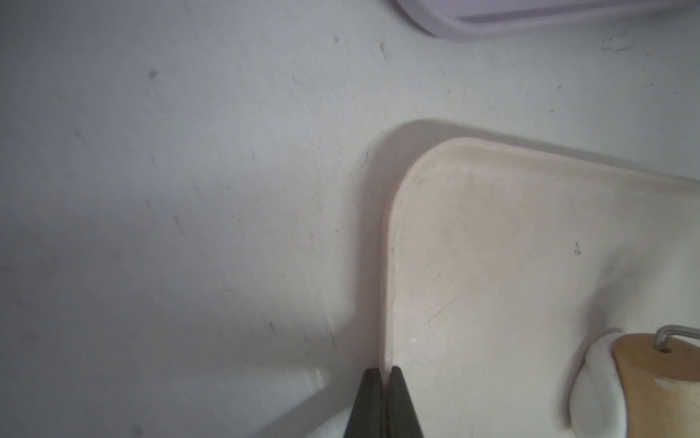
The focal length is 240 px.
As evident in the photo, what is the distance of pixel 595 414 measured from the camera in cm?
14.0

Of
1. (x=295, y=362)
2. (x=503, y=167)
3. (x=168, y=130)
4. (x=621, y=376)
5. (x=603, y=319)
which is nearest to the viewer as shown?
(x=168, y=130)

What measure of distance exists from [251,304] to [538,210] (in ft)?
0.46

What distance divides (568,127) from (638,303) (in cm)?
13.4

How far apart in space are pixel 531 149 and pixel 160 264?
14.8 centimetres

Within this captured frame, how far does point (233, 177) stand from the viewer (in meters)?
0.07

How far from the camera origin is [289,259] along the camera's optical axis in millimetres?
84

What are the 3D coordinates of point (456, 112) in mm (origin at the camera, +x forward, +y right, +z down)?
(103, 42, -43)

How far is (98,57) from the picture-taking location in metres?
0.06

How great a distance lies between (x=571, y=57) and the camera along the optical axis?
0.433ft

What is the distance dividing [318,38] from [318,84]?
14 mm

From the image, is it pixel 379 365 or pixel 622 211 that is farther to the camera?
pixel 622 211

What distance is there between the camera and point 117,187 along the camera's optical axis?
65 mm

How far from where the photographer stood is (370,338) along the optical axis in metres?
0.10

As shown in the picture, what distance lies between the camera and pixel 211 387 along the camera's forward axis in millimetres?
79

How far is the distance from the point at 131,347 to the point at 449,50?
0.477ft

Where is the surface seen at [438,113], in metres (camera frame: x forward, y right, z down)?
(0.099, 0.034, -0.041)

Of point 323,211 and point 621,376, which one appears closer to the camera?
point 323,211

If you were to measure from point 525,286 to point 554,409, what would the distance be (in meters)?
0.09

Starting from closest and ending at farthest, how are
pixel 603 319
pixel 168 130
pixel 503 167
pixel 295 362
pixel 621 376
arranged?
pixel 168 130 → pixel 295 362 → pixel 503 167 → pixel 621 376 → pixel 603 319

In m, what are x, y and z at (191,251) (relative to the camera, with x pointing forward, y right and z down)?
(0.073, -0.049, 0.008)

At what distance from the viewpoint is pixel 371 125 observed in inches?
3.49
